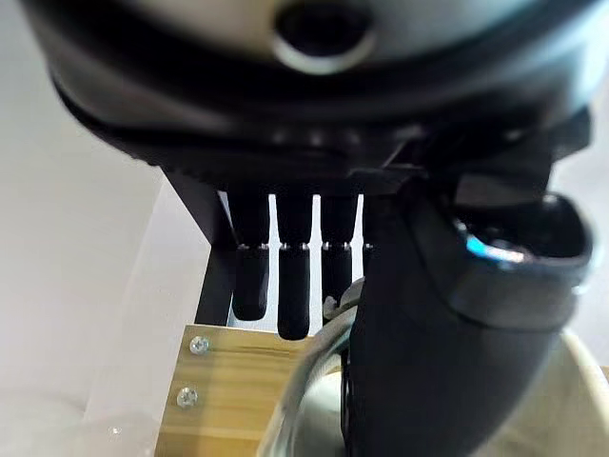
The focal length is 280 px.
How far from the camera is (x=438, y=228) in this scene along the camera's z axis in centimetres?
5.4

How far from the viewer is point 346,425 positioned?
0.251 ft

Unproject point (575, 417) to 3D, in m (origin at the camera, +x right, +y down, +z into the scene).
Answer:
(0.107, 0.072, 0.112)

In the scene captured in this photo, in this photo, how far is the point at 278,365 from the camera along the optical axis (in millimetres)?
154

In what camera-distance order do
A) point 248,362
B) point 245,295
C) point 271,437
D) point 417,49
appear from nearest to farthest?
point 417,49 → point 271,437 → point 245,295 → point 248,362

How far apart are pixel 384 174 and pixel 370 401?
53mm

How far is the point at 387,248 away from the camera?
0.213 ft

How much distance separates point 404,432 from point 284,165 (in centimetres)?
6.4

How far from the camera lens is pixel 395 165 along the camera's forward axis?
0.062 m

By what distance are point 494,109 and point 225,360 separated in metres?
0.161

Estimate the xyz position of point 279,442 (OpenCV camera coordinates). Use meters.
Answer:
(-0.012, 0.065, 0.092)

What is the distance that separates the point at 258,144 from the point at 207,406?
14.6 centimetres

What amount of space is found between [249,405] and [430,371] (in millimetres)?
125

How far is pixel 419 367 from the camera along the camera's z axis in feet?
0.176

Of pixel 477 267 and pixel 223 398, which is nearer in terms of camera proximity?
pixel 477 267

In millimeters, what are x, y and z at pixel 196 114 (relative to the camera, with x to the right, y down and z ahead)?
(-21, -22, 50)

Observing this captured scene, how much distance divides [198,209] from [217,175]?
1.92 inches

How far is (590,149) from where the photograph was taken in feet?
0.890

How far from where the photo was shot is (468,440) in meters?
0.057

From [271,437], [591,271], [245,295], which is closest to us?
[271,437]

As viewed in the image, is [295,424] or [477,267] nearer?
[477,267]

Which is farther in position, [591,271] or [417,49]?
[591,271]

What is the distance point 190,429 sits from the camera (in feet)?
0.477
